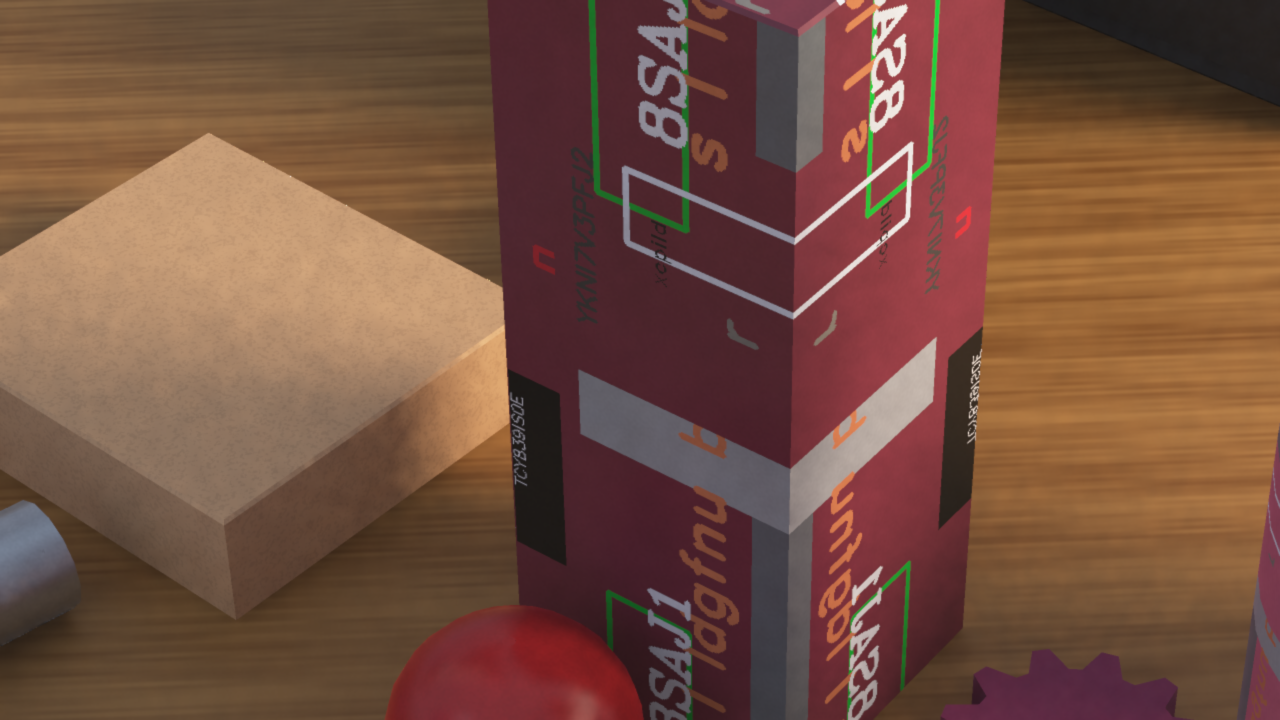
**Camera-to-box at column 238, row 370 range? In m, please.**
0.728 m.

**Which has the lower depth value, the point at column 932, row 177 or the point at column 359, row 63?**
The point at column 932, row 177.

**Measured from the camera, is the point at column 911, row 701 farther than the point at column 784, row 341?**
Yes.

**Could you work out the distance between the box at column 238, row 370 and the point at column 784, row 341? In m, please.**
0.190 m.

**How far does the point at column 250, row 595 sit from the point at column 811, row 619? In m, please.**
0.142 m.

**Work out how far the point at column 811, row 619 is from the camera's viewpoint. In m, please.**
0.632 m.

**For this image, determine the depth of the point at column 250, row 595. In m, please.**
0.705 m.

